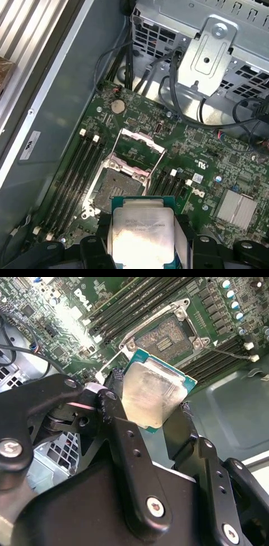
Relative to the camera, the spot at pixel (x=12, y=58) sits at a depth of 14 inches.
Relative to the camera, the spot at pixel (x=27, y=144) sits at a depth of 8 inches.
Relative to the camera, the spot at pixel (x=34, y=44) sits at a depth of 14 inches.
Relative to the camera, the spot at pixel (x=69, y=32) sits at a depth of 7 inches.
